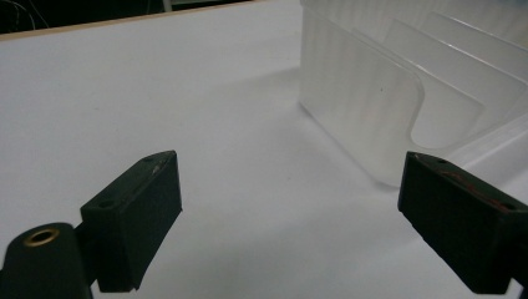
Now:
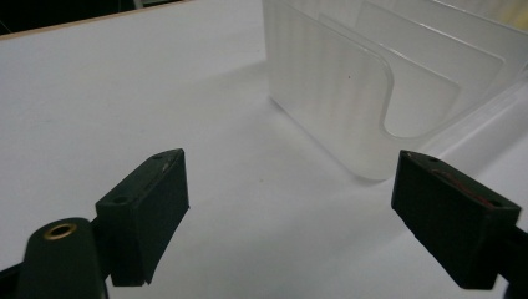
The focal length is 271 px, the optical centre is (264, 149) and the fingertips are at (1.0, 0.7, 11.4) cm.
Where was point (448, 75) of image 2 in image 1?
[473, 94]
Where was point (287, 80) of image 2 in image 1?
[318, 87]
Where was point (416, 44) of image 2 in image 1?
[443, 63]
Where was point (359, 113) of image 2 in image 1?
[387, 123]
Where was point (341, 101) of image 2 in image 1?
[370, 111]
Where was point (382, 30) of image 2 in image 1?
[411, 47]
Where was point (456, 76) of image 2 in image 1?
[480, 96]
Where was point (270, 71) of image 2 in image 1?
[303, 78]
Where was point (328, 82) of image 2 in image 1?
[359, 92]
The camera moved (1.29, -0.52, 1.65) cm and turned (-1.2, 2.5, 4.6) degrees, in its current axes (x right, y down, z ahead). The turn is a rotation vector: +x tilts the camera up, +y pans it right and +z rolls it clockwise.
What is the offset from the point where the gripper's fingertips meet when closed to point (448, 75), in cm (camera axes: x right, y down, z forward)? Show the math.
In image 1: (473, 94)
Lens distortion: small
With the camera's turn undone = (473, 94) rotated by (1.2, -2.5, -4.6) degrees = (451, 74)
Parallax in x = 451 − 448 = 3 px, too small to triangulate
Depth by eye ≈ 20.8 cm
Right of the camera ≈ 14.3 cm
Down from the camera ≈ -5.8 cm
From the fingertips = (right, down, depth) − fingertips = (14.3, -5.8, 20.8) − (1.0, 0.7, 11.4) = (13.3, -6.5, 9.4) cm
Between the fingers? no
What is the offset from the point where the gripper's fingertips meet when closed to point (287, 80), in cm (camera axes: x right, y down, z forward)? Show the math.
In image 1: (318, 87)
Lens distortion: small
With the camera's turn undone = (318, 87) rotated by (1.2, -2.5, -4.6) degrees = (301, 78)
Parallax in x = 301 − 287 = 14 px
Pixels from centre = 301 − 264 = 37 px
Depth = (focal length × move right − pixels from centre × move ahead) ÷ parallax = (271 × 1.29 − 37 × 1.65) ÷ 14 = (349.59 − 61.05) ÷ 14 = 288.54 ÷ 14 = 20.6 cm
Right of the camera = (x − centre x) × depth ÷ focal length = (287 − 264) × 20.6 ÷ 271 = 1.7 cm
Down from the camera = (y − centre y) × depth ÷ focal length = (80 − 149) × 20.6 ÷ 271 = -5.2 cm
From the fingertips = (right, down, depth) − fingertips = (1.7, -5.2, 20.6) − (1.0, 0.7, 11.4) = (0.7, -5.9, 9.2) cm
Between the fingers? no
